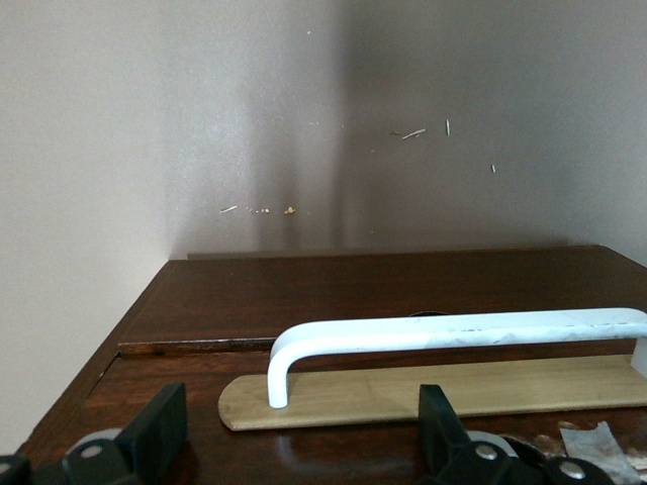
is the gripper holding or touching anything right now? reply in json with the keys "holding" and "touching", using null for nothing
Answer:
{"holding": null, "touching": null}
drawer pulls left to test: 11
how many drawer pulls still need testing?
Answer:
11 drawer pulls
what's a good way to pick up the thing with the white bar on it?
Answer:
grip it by the white bar
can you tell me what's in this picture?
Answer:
a white bar handle on a pale wooden strip lies on a dark brown wooden surface against a grey wall with a few scuffs, with black gripper parts at the bottom edge.
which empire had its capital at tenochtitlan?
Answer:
the aztec empire
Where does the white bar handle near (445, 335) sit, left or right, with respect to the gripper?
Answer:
right
